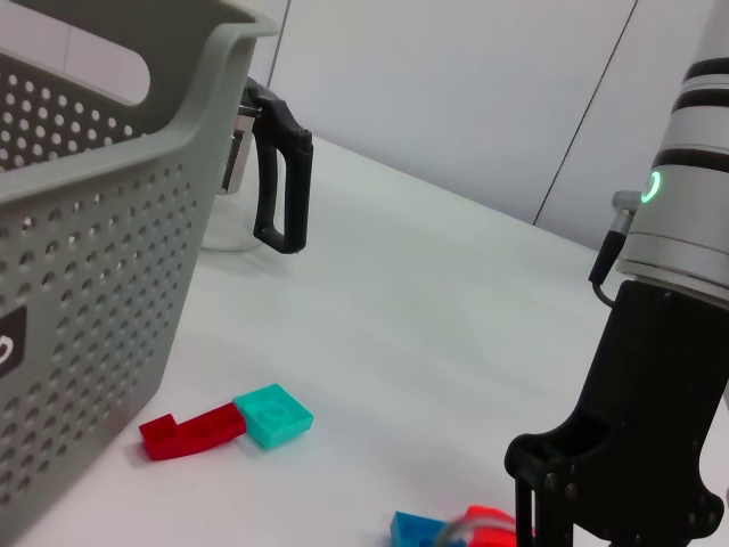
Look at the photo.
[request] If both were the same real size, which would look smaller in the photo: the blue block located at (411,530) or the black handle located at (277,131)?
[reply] the black handle
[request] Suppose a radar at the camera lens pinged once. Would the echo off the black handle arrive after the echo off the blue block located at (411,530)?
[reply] yes
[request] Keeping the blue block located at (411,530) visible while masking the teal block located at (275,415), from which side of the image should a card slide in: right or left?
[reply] left
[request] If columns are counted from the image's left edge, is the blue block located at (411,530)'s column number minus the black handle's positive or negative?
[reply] positive
